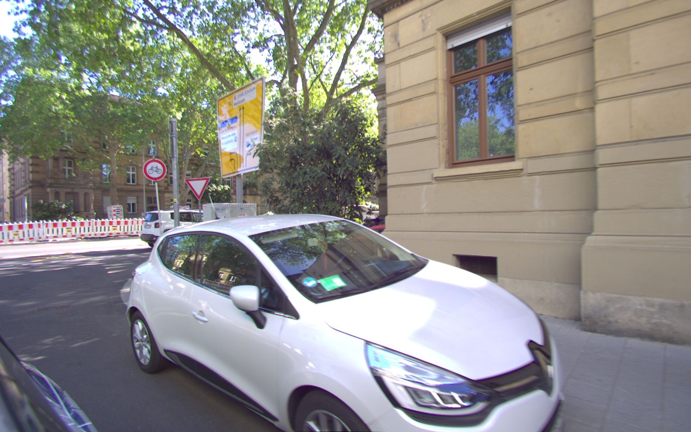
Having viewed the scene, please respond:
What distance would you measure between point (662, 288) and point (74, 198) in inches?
1871

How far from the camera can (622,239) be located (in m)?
3.68

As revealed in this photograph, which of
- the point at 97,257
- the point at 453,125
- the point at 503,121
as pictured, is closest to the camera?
the point at 503,121

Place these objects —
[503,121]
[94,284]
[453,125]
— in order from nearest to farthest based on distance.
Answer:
[503,121], [453,125], [94,284]

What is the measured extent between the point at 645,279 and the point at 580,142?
1.63 m

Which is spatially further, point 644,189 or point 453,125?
point 453,125

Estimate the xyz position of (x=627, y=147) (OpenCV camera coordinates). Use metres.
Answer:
(2.97, -0.67, 3.71)

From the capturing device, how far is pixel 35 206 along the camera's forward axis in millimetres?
34771

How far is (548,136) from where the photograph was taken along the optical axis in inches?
175

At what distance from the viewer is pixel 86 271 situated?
9888 mm

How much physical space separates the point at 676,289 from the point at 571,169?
1.58 m

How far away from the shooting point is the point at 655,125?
3.55 m

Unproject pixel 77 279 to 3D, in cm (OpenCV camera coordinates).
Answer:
(-636, 153, 869)

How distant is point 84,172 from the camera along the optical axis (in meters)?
39.5

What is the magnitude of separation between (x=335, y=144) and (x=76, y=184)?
41152mm

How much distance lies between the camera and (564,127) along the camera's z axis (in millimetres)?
4362

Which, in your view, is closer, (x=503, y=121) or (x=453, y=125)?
(x=503, y=121)

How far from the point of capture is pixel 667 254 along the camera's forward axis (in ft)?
11.2

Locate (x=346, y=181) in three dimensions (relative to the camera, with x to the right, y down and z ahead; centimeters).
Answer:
(12, -68, 757)

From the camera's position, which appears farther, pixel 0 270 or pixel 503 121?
pixel 0 270

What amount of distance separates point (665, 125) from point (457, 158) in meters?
2.42

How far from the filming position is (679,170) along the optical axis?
344 centimetres

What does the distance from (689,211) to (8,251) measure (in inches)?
855
